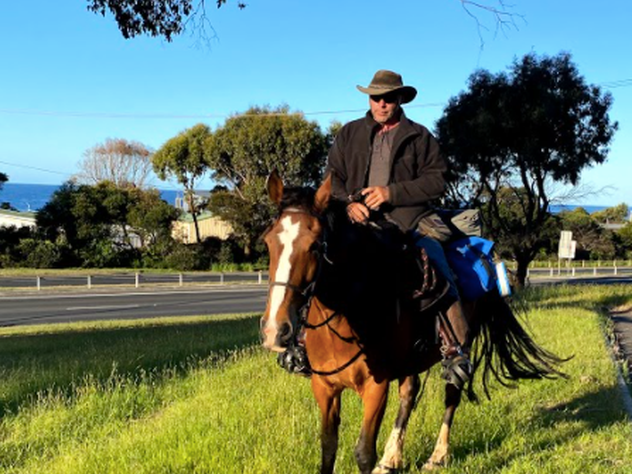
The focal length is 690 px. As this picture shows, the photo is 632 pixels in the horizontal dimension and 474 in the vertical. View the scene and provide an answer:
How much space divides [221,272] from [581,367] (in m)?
34.4

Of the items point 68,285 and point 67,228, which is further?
point 67,228

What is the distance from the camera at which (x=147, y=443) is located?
538 cm

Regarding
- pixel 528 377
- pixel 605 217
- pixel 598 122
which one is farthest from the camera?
pixel 605 217

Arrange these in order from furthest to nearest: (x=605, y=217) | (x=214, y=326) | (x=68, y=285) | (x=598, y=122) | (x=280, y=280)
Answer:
(x=605, y=217)
(x=68, y=285)
(x=598, y=122)
(x=214, y=326)
(x=280, y=280)

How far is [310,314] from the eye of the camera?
13.9ft

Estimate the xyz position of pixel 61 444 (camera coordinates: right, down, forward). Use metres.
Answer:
(-2.14, 1.76, 5.78)

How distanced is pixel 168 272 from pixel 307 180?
12042 mm

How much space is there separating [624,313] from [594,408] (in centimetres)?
1297

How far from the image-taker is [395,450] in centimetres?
525

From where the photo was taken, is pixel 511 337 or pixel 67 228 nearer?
pixel 511 337

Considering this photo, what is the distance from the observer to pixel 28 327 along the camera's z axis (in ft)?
61.3

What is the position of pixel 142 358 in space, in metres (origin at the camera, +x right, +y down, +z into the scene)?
(-2.61, 1.85, 10.41)

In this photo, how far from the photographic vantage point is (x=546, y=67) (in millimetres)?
26302

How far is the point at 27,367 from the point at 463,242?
6.96 meters

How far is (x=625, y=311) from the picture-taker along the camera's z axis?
18908mm

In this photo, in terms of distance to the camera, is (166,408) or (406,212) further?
(166,408)

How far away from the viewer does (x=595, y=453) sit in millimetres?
5365

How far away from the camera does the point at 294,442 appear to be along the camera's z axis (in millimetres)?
5399

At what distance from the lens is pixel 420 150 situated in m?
4.94

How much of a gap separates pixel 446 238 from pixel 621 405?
3513 millimetres

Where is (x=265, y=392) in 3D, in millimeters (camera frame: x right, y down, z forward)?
(-540, 1665, 7236)

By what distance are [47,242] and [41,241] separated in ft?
2.02
